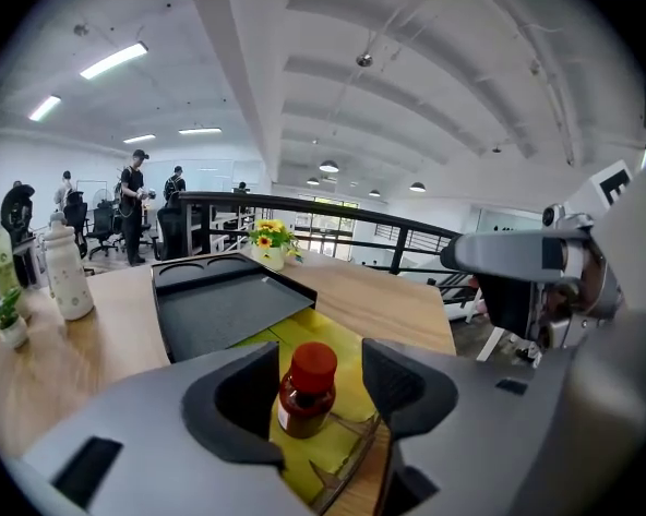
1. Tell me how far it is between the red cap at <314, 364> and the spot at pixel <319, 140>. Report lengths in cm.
581.7cm
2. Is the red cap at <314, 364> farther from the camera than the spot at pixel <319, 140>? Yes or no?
no
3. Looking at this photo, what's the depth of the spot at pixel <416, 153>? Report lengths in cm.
442.7cm
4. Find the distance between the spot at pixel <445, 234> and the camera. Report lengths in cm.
130.4cm
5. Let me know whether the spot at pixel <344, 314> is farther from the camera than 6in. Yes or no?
yes
